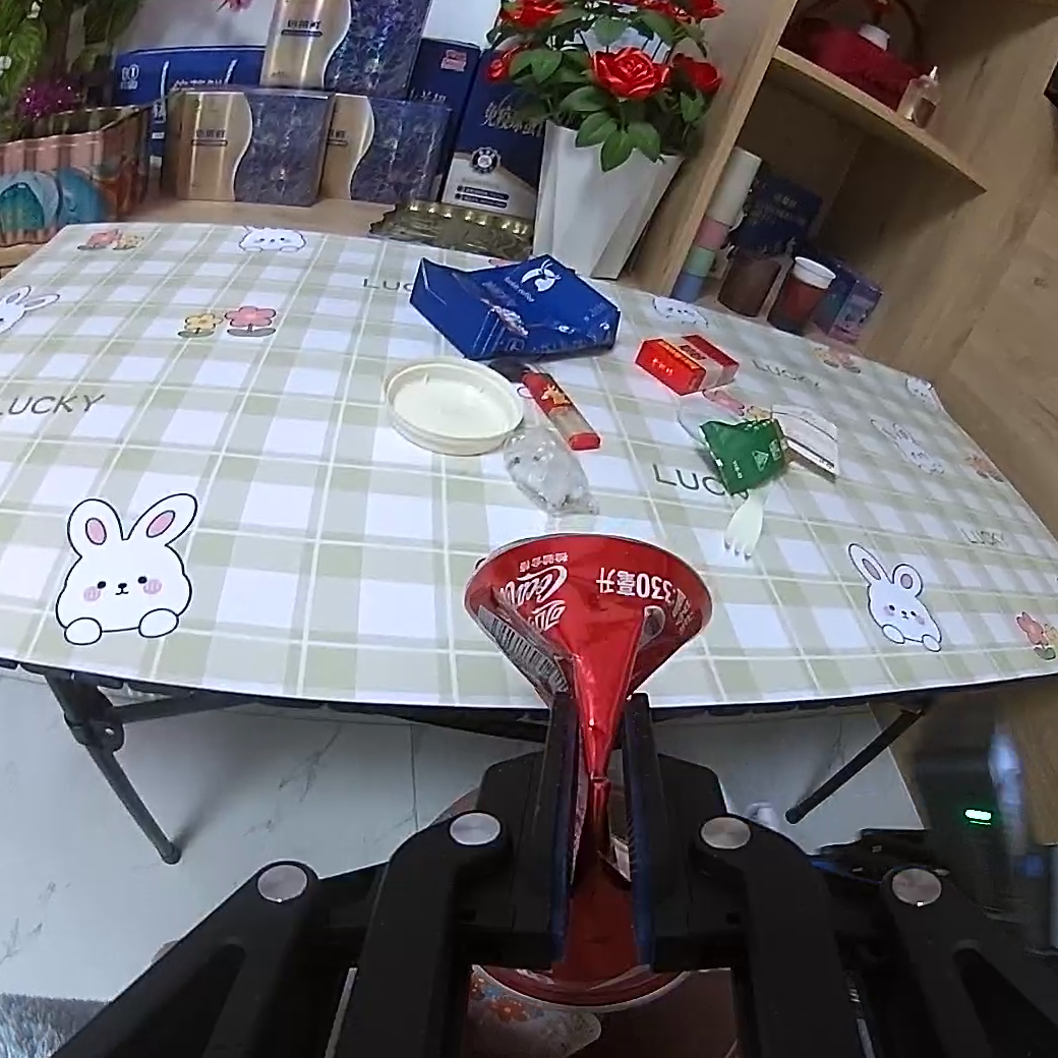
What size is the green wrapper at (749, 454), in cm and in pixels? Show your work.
Real span ≈ 4.7 cm
Edges: (737, 422), (761, 483)
Span in the image = √((761 − 737)² + (483 − 422)²) = 66 px
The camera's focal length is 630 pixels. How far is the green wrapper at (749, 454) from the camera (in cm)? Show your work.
Depth = focal length × real span ÷ span in the image = 630 × 4.7 ÷ 66 = 44.9 cm
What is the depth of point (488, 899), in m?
0.07
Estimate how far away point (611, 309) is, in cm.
51.8
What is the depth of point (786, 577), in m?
0.39
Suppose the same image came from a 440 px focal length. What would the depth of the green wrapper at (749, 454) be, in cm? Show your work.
Depth = focal length × real span ÷ span in the image = 440 × 4.7 ÷ 66 = 31.3 cm
